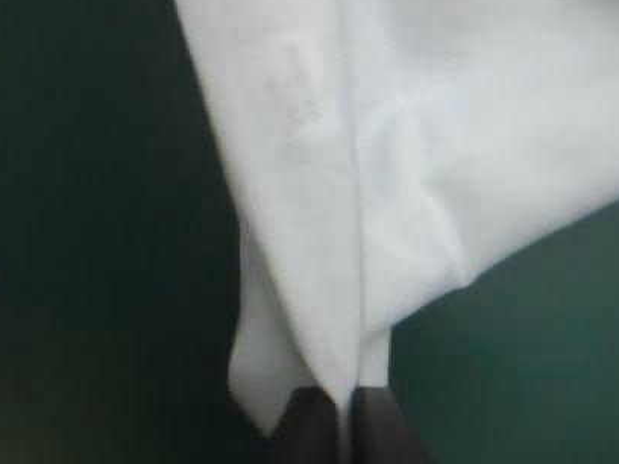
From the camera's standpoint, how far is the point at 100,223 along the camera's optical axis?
200 millimetres

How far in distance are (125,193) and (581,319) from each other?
12.3 centimetres

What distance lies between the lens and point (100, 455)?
197 mm

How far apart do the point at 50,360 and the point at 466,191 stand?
11.5 cm

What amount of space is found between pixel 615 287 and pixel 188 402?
11.5 cm

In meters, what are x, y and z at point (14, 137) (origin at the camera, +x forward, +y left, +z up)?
(0.200, 0.077, 0.025)

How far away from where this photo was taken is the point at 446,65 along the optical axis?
0.624 ft

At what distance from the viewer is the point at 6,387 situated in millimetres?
199

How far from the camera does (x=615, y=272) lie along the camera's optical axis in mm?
192

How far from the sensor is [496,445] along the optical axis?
19.2 cm

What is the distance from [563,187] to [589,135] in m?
0.014

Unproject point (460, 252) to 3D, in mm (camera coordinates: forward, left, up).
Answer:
(182, -37, -5)

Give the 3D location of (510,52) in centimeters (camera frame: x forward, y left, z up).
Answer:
(19.0, -5.1, 4.6)

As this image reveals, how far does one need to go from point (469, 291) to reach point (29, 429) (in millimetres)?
119

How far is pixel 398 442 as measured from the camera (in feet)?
0.314

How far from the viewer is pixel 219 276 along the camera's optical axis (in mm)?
197

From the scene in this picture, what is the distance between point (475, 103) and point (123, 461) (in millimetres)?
129

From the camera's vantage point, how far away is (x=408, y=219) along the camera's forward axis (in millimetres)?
179
